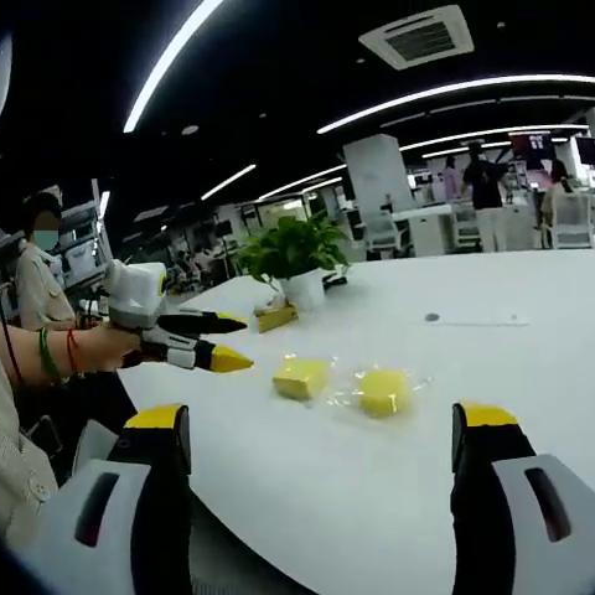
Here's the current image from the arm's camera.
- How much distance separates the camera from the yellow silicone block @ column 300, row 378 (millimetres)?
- 453 mm.
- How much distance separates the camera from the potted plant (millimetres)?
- 761 mm.
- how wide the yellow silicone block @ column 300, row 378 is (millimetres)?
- 99 mm wide.
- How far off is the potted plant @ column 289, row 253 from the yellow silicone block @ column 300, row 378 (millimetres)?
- roughly 413 mm
